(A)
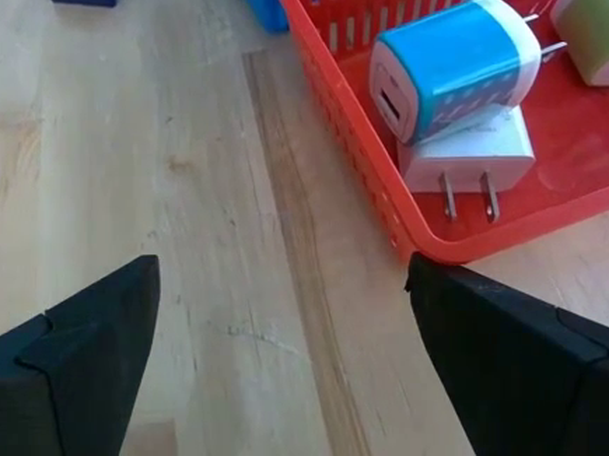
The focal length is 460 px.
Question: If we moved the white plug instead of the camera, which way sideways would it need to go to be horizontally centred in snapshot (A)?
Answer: left

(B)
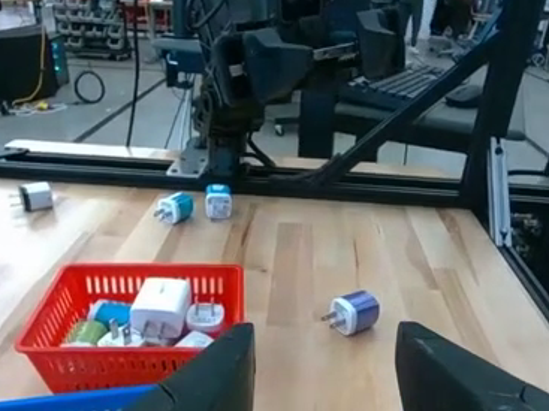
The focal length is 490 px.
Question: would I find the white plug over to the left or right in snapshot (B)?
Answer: left

